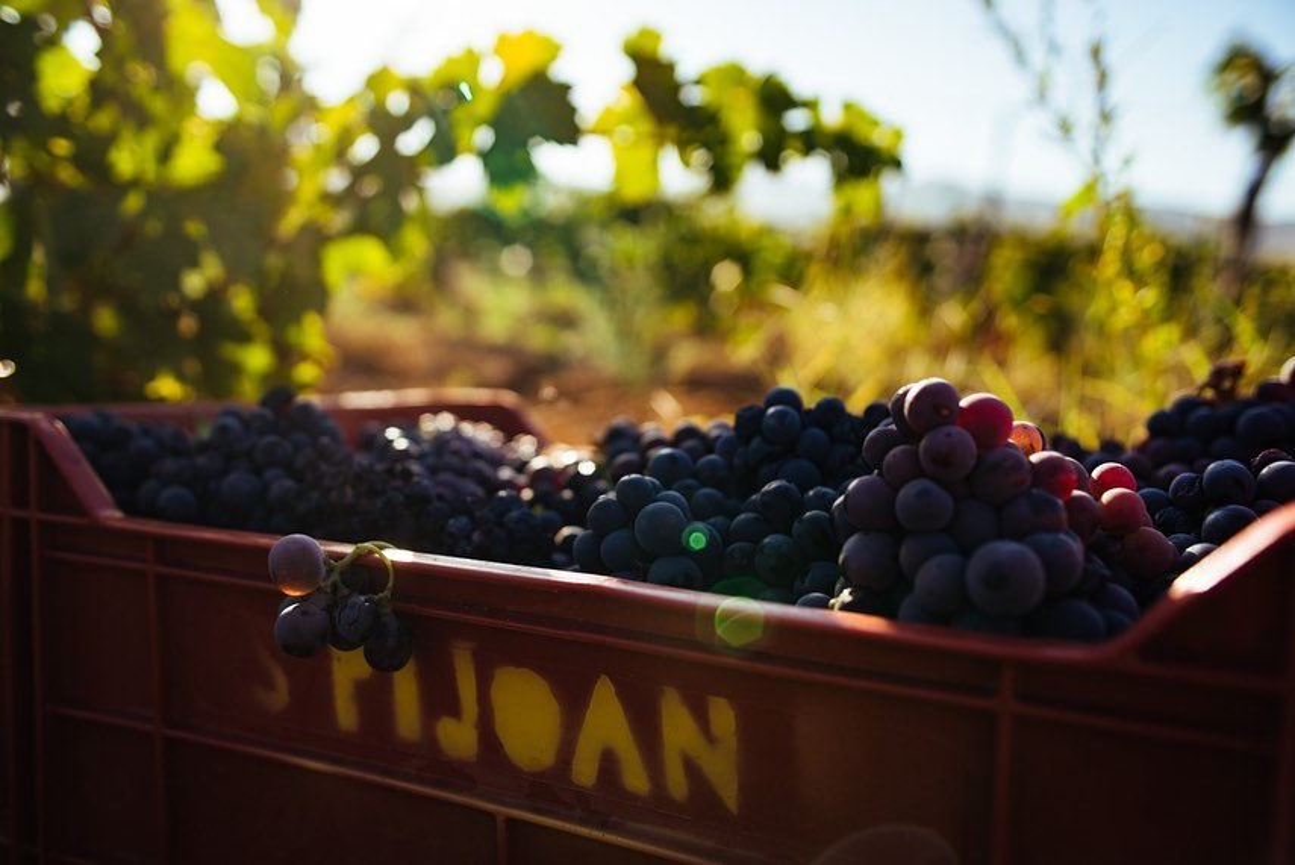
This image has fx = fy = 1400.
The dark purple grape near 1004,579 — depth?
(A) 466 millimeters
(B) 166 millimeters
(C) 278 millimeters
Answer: (C) 278 millimeters
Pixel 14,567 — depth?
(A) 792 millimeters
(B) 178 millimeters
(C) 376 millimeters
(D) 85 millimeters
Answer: (C) 376 millimeters
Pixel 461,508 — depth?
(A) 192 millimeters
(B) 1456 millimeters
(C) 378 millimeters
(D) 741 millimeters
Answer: (C) 378 millimeters
